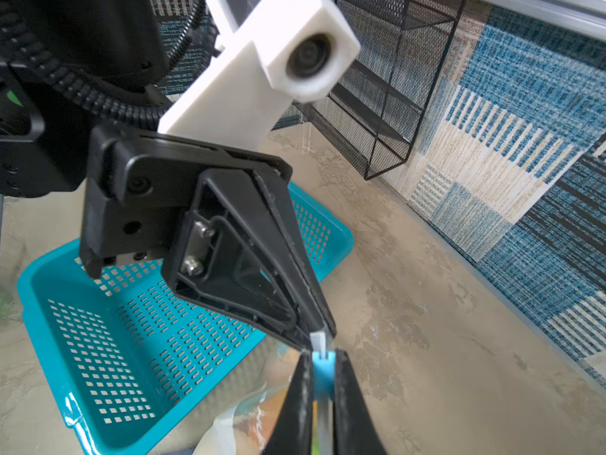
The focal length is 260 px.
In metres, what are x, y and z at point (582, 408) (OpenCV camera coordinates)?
(0.416, 0.251, 0.352)

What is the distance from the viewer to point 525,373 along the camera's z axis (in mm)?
378

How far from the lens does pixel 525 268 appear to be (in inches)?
17.23

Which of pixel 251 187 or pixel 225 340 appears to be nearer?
pixel 251 187

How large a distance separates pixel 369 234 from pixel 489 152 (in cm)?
25.8

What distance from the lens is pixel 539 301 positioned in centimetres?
43.4

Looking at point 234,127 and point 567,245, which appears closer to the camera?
point 234,127

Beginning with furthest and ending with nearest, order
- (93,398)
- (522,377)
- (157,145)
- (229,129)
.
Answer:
(522,377), (93,398), (229,129), (157,145)

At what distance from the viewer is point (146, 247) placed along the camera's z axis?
120 millimetres

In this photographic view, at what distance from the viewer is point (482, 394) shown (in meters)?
0.358

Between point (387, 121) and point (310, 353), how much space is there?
58.6cm

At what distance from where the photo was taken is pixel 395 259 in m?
0.495

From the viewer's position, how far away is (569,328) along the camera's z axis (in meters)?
0.407

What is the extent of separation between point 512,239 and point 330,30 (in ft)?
1.700

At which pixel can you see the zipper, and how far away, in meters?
[318, 340], 0.096 meters

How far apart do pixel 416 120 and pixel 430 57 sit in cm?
10.4

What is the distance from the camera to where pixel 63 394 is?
0.254 metres

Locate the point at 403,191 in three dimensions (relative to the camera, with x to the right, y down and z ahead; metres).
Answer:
(0.253, -0.085, 0.620)
